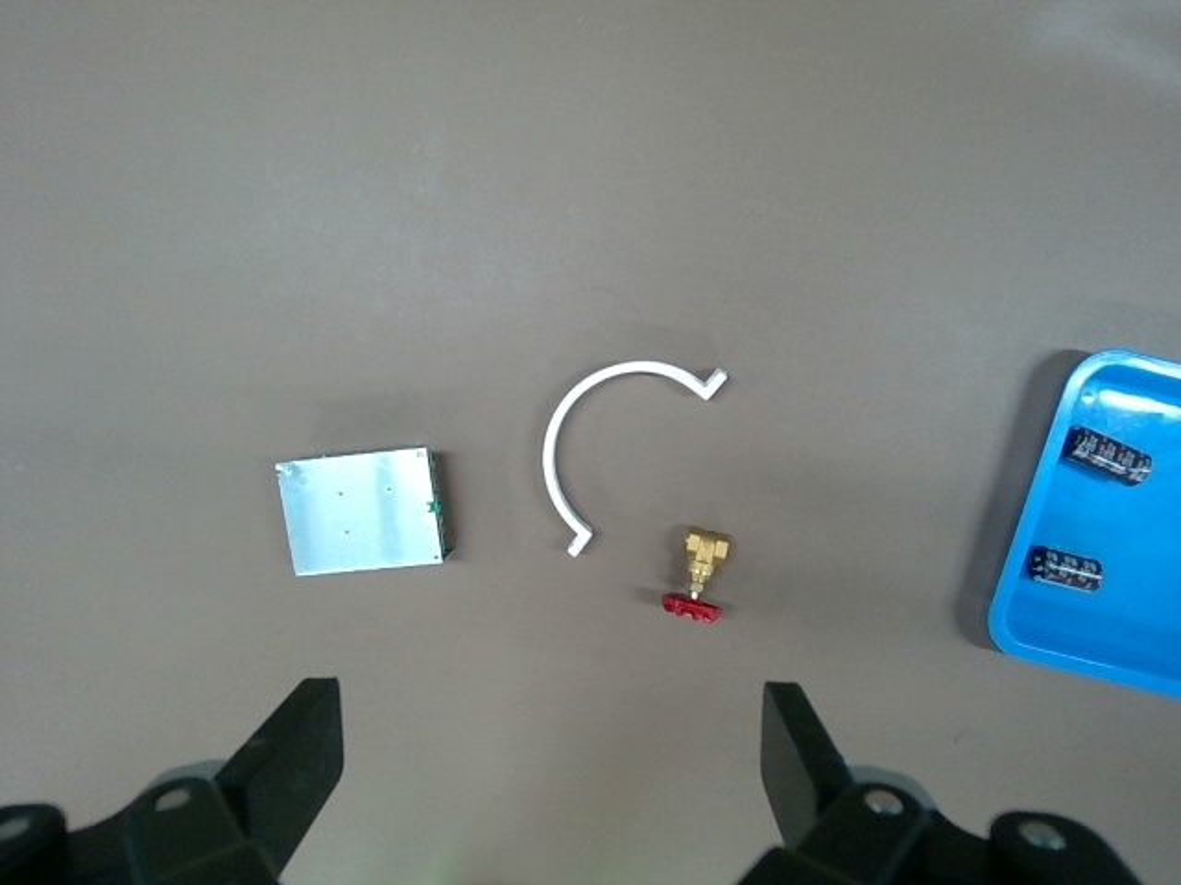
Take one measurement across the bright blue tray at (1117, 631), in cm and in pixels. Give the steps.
Real size ≈ 26.1 cm
Edges: (1085, 360), (1085, 673)
Apparent size = 673 − 360 = 313 px
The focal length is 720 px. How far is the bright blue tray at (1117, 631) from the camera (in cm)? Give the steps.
Distance = focal length × real size ÷ apparent size = 720 × 26.1 ÷ 313 = 60.0 cm
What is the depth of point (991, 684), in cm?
63.0
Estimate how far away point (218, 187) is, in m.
0.60
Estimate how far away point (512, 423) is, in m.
0.62
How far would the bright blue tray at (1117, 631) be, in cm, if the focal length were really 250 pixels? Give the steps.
Distance = focal length × real size ÷ apparent size = 250 × 26.1 ÷ 313 = 20.8 cm
